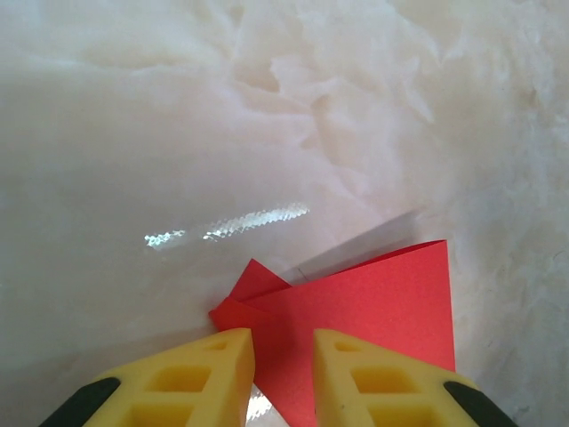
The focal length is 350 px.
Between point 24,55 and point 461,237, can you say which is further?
point 461,237

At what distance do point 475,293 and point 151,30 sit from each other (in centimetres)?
15.2

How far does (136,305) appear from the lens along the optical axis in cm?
8.2

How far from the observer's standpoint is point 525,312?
0.167 meters

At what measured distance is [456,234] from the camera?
14.2 centimetres

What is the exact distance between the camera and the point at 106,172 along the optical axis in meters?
0.079

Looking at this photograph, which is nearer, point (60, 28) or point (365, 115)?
point (60, 28)

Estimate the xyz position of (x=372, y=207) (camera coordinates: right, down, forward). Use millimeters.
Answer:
(32, -3, 119)

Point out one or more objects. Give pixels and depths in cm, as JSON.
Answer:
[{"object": "paper", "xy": [372, 302], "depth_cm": 11.2}]

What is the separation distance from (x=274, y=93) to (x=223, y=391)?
78 millimetres

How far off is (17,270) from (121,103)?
42 millimetres

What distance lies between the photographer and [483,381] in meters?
0.149

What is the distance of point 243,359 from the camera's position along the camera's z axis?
0.079 metres

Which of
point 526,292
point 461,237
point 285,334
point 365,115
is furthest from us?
point 526,292

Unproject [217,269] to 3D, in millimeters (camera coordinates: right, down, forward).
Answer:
(-16, 14, 92)

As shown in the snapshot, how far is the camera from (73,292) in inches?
2.98

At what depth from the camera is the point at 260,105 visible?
9.9 centimetres

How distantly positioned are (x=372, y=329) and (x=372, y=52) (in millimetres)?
93
